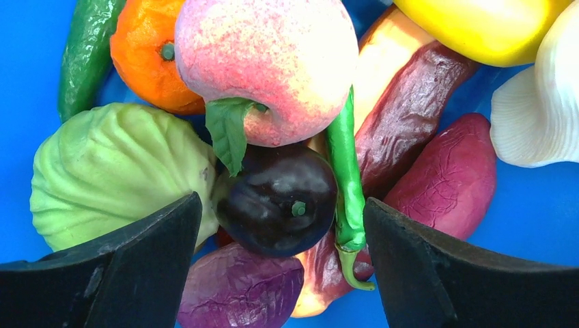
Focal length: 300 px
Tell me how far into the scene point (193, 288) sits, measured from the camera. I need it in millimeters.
151 mm.
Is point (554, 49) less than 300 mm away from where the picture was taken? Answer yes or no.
Yes.
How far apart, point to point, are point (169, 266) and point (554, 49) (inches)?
7.4 in.
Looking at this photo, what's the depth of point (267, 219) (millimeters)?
138 mm.
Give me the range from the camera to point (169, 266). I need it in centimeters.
11.1 cm.
